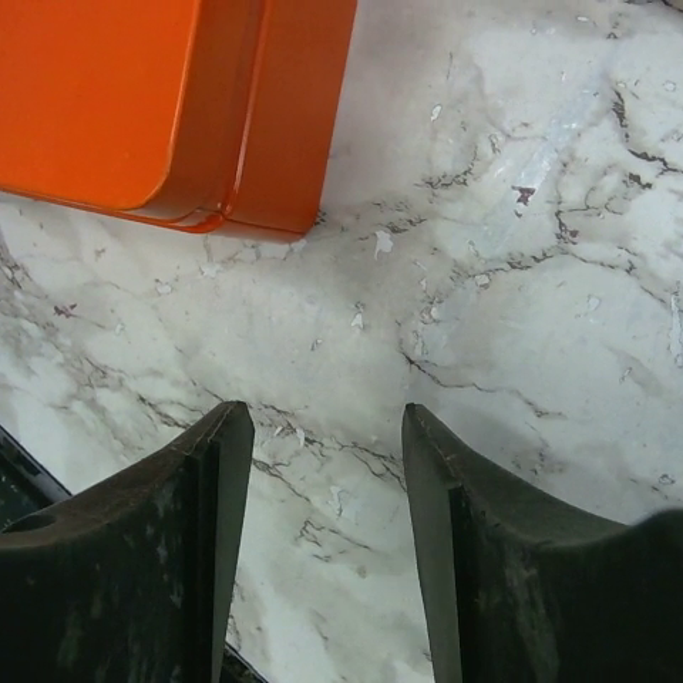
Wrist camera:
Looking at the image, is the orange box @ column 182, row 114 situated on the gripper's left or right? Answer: left
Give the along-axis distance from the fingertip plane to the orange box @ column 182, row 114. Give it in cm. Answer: 3.6
